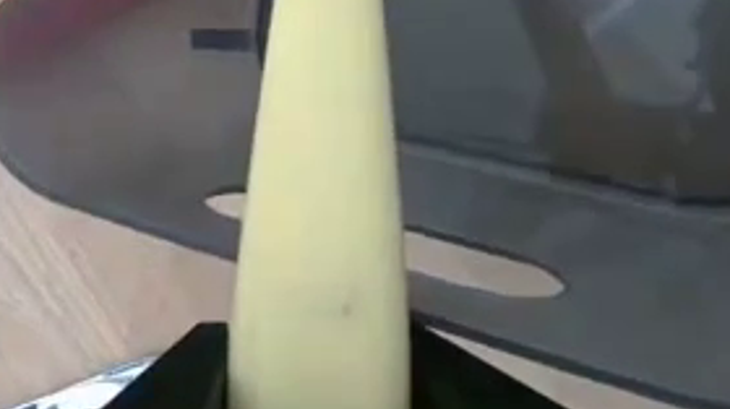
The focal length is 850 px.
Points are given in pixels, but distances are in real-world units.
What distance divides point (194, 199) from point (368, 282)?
13.3 centimetres

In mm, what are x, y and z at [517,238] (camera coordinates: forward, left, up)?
(184, -31, -7)

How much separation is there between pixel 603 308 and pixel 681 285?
15 millimetres

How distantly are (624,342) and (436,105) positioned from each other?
0.061 meters

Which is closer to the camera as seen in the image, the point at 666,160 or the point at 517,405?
the point at 517,405

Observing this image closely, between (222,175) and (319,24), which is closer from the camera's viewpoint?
(319,24)

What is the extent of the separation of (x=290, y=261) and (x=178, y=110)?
0.132 meters

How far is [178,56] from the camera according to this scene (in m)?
0.208

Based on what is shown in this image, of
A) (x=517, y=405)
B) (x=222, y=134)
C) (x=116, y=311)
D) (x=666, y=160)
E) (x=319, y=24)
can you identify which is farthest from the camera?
(x=116, y=311)

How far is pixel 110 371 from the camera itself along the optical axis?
23.4 cm

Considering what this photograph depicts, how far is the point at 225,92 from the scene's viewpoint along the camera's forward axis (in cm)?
20.8

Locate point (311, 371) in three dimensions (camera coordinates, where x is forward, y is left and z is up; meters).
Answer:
(0.085, 0.006, -0.017)

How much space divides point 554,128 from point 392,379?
4.12 inches

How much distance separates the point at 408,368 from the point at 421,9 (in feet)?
0.370

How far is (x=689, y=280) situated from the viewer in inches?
6.80

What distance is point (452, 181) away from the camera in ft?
0.619

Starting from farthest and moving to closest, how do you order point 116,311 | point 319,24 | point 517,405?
point 116,311 → point 319,24 → point 517,405

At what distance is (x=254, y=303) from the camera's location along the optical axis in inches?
3.44

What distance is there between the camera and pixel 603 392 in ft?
0.596

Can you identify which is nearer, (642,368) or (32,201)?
(642,368)

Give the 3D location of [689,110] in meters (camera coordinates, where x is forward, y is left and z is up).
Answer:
(0.170, -0.059, 0.017)

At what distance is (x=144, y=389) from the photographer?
0.080 meters

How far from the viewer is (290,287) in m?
0.088
